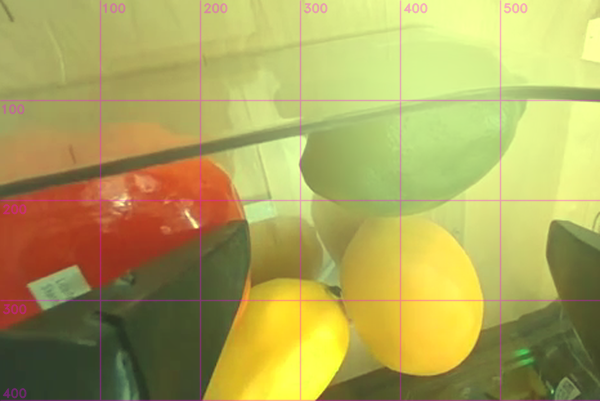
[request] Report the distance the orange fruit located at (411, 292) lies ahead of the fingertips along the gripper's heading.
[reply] 1.3 inches along the approach axis.
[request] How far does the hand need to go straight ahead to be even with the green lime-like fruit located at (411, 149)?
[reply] 0.6 inches.
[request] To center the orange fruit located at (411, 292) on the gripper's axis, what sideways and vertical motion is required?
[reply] Just 0.3 inches right and 1.6 inches down.
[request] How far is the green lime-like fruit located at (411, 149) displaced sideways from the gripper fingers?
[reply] About 0.1 inches right.
